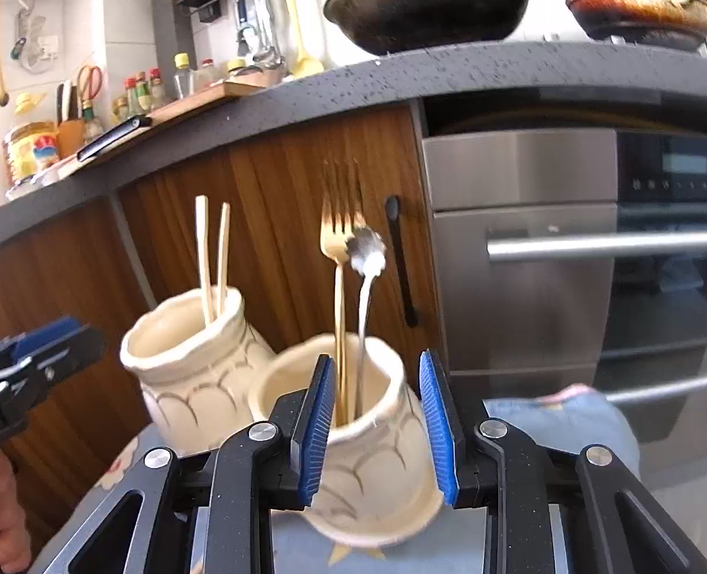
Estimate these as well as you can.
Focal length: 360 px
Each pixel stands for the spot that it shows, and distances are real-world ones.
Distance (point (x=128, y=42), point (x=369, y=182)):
96.7 cm
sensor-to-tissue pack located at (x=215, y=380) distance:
Not in frame
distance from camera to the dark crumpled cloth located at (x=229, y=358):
Not found
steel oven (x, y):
(x=610, y=271)
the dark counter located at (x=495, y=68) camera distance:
24.2 cm
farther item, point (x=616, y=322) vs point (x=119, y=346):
Point (x=119, y=346)
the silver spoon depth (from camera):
19.7 cm
